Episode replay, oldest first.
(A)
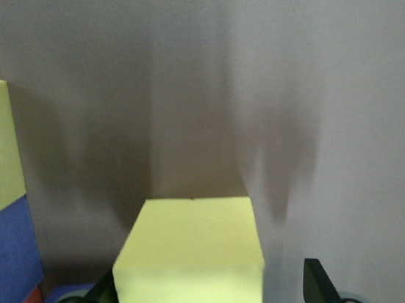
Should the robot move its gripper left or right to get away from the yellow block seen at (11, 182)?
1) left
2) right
2) right
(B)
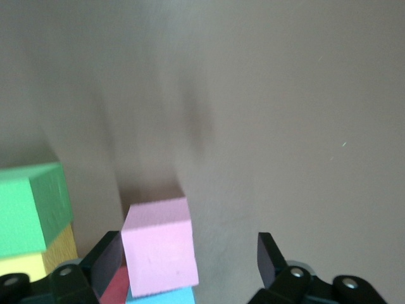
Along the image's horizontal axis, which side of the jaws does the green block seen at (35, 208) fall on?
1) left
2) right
1) left
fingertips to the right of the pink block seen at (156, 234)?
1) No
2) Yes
2) Yes
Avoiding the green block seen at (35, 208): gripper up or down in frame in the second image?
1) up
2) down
2) down
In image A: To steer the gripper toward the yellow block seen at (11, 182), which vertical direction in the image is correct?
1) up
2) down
1) up
